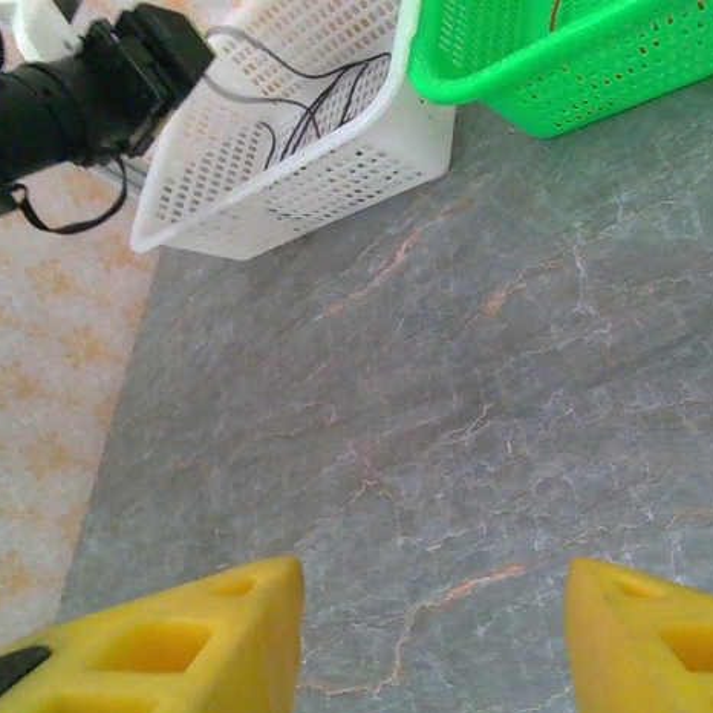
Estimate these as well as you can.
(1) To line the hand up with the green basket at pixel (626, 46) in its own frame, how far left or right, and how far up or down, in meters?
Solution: 0.100 right / 0.085 up
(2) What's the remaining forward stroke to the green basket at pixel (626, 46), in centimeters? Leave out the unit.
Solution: 28.2
